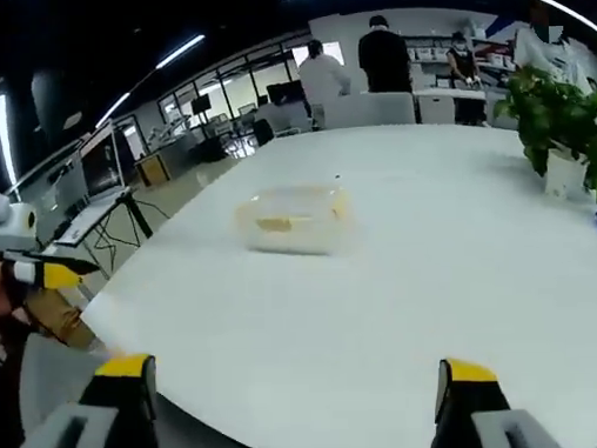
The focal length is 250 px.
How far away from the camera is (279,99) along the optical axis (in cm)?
251.3

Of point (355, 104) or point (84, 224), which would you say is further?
point (355, 104)

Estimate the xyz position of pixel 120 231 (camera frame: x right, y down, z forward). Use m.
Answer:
(-2.295, 0.050, 2.605)

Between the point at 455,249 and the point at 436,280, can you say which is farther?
the point at 455,249

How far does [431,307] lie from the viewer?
0.255 m

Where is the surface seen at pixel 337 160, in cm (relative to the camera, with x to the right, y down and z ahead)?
(12.2, -19.7, 74.4)

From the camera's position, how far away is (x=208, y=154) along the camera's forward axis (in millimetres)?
4361

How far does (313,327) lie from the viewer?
28.1 cm

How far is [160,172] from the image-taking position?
410.8cm

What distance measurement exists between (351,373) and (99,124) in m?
6.259

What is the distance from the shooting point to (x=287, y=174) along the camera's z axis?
741 mm

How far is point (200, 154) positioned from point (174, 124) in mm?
935

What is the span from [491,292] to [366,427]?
0.224 m

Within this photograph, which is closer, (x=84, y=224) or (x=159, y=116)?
(x=84, y=224)

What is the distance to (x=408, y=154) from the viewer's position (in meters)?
0.667

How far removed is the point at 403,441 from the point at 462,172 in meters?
0.577

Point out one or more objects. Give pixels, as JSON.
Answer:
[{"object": "container", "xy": [295, 218]}, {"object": "plant", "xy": [563, 116]}]

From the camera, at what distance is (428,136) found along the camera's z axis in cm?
77.5
